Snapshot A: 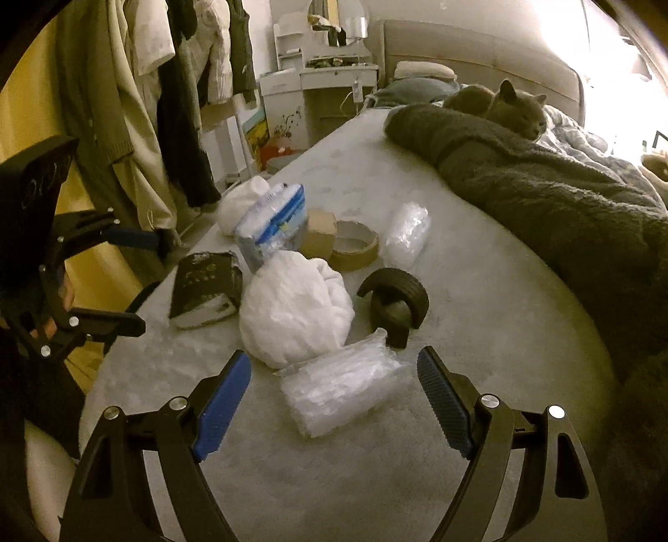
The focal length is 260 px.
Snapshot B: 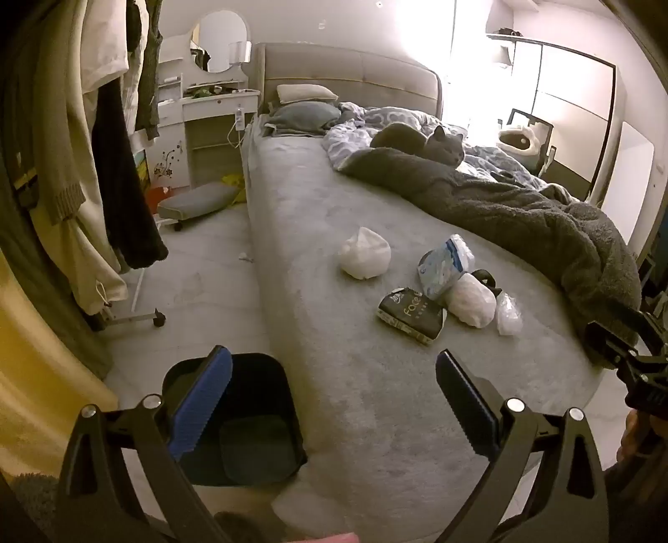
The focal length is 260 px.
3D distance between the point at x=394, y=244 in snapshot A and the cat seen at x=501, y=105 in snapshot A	38.1 cm
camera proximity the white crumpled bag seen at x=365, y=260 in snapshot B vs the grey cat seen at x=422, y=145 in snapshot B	the white crumpled bag
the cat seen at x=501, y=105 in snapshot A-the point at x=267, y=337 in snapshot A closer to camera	the point at x=267, y=337 in snapshot A
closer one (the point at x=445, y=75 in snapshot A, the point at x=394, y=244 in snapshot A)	the point at x=394, y=244 in snapshot A
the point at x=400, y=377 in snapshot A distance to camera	11.7 cm
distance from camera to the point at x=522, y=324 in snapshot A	14.6 cm
